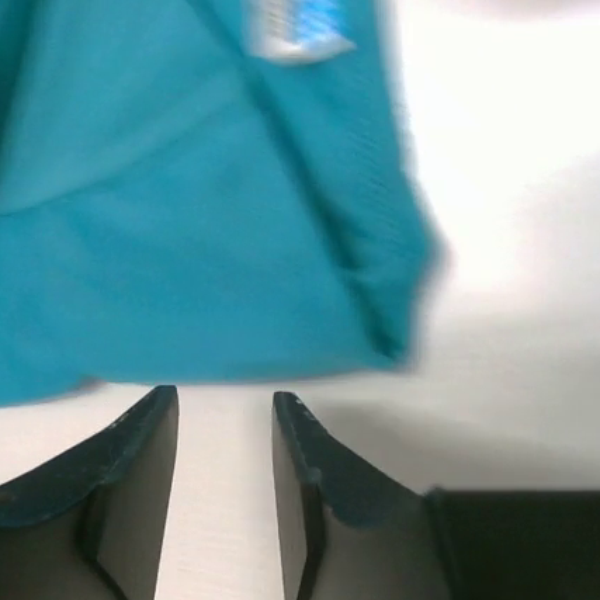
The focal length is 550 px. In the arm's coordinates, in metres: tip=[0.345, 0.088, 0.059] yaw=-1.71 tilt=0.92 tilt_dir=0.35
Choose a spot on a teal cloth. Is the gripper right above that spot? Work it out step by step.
Teal cloth: at (55, 193)
Where the gripper would land: (283, 386)
Gap right in the image ≈ -0.103 m
Gap up in the image ≈ 0.069 m
Image right, in the arm's axes = (cos(yaw), sin(yaw)) = (cos(-1.71), sin(-1.71)) = (-0.139, -0.990)
Image up, in the arm's axes = (-sin(yaw), cos(yaw)) = (0.990, -0.139)
Move = gap right × image right + gap up × image up = -0.103 × (-0.139, -0.990) + 0.069 × (0.990, -0.139) = (0.083, 0.092) m
New position = tip + move = (0.345, 0.088) + (0.083, 0.092) = (0.428, 0.180) m
Length of the move = √(0.083² + 0.092²) = 0.124 m
Lined up (within 0.02 m)? 0.124 ≥ 0.02, so no
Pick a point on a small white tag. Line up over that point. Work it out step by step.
Small white tag: at (295, 31)
Where the gripper would land: (283, 386)
Gap right in the image ≈ 0.003 m
Gap up in the image ≈ 0.109 m
Image right, in the arm's axes = (cos(yaw), sin(yaw)) = (cos(-1.71), sin(-1.71)) = (-0.139, -0.990)
Image up, in the arm's axes = (-sin(yaw), cos(yaw)) = (0.990, -0.139)
Move = gap right × image right + gap up × image up = 0.003 × (-0.139, -0.990) + 0.109 × (0.990, -0.139) = (0.107, -0.018) m
New position = tip + move = (0.345, 0.088) + (0.107, -0.018) = (0.452, 0.070) m
Length of the move = √(0.107² + (-0.018)²) = 0.109 m
Lined up to begin with (within 0.02 m)? 0.109 ≥ 0.02, so no
